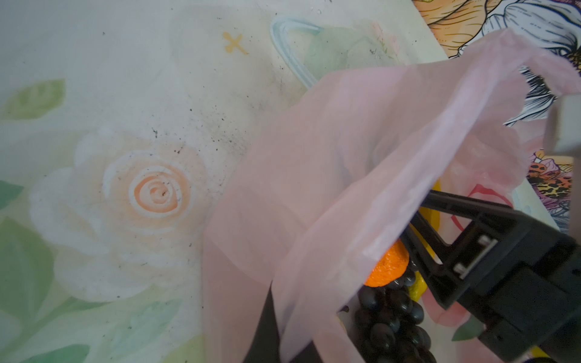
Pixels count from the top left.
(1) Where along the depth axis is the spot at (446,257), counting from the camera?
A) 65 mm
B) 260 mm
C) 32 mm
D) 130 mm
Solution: D)
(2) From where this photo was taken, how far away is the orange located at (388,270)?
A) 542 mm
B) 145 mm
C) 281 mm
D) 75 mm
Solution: B)
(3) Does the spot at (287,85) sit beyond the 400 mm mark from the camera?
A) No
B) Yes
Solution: A)
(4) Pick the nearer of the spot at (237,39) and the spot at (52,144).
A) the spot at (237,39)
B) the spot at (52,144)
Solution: B)
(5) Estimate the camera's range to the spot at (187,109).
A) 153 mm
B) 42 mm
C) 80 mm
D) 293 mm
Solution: A)
